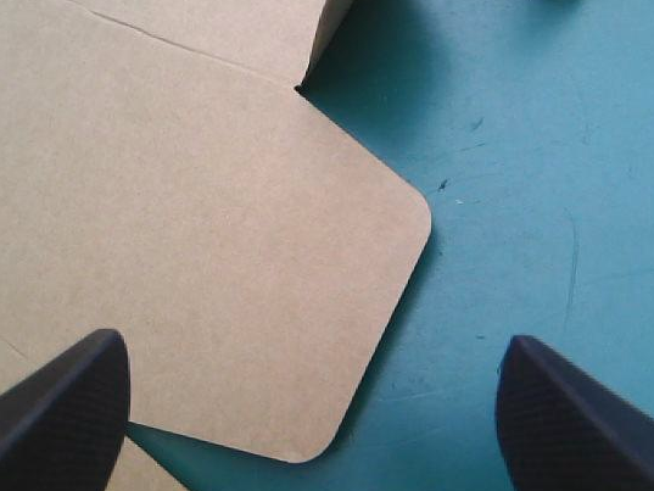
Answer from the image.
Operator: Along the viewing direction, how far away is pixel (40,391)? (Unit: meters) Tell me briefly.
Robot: Around 0.092m.
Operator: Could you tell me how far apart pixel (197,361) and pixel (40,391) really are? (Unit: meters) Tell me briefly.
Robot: Somewhere around 0.188m.
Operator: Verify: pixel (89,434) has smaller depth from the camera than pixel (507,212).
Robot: Yes
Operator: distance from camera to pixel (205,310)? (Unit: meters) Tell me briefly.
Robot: It's roughly 0.283m from the lens.
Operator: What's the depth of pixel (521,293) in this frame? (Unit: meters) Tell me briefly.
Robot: 0.249m or so.
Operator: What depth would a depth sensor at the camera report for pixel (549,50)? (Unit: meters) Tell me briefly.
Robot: Somewhere near 0.275m.
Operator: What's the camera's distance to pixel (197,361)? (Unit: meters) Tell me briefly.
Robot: It's 0.277m away.
